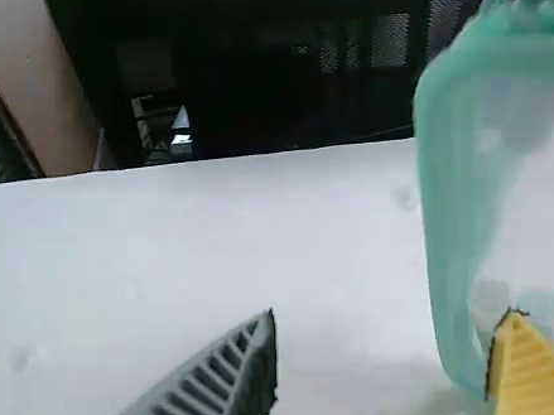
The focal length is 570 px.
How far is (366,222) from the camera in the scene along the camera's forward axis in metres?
0.415

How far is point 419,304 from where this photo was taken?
1.131ft

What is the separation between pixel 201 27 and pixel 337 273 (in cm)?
30.6

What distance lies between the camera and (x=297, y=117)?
0.633 meters

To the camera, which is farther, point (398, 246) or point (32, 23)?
point (32, 23)

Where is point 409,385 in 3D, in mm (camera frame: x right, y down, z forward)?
(70, 95, 298)

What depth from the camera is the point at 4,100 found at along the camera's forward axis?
3.618 ft

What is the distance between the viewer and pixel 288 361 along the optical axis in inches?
12.60

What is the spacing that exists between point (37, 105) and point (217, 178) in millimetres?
878

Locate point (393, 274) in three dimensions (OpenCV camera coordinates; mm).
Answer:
(76, 44, 368)

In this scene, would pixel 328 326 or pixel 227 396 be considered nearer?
pixel 227 396

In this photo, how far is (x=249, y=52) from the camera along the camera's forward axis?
0.579m

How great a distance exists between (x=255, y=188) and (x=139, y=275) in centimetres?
12.2

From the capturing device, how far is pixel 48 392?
0.318 metres

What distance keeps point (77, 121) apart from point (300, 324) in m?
1.189

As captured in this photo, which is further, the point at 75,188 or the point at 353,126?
the point at 353,126

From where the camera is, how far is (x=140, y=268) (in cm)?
39.8
